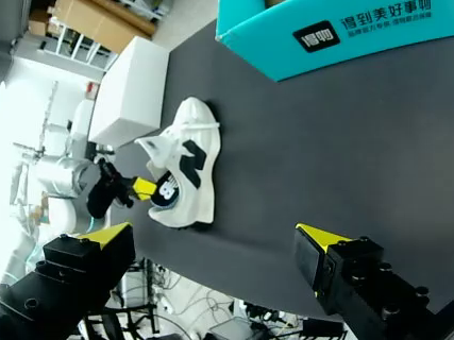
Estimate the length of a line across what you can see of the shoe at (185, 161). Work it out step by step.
Actual size ≈ 14.2 cm
Opposite edges: (148, 168), (215, 157)
Size in pixels = √((215 - 148)² + (168 - 157)²) = 68 px
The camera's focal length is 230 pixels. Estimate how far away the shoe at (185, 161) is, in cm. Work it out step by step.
Distance = focal length × actual size / size in pixels = 230 × 14.2 / 68 = 48.0 cm
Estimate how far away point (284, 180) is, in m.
0.35
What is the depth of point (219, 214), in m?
0.44
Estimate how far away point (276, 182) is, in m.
0.36
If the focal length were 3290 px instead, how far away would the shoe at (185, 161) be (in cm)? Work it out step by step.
Distance = focal length × actual size / size in pixels = 3290 × 14.2 / 68 = 687.0 cm
